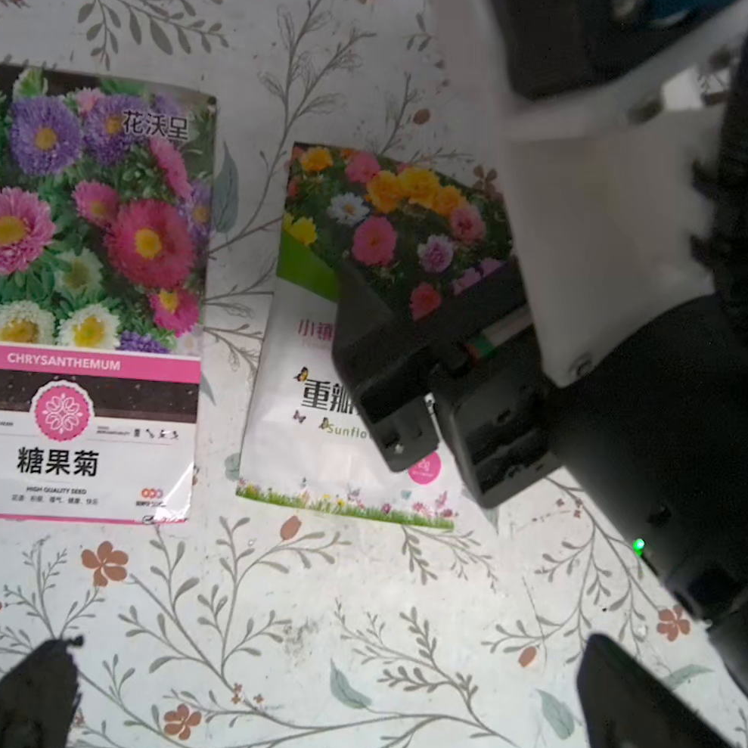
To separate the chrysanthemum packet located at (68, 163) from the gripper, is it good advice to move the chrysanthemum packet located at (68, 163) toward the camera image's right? No
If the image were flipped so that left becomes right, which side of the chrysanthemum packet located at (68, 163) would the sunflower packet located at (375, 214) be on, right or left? Left
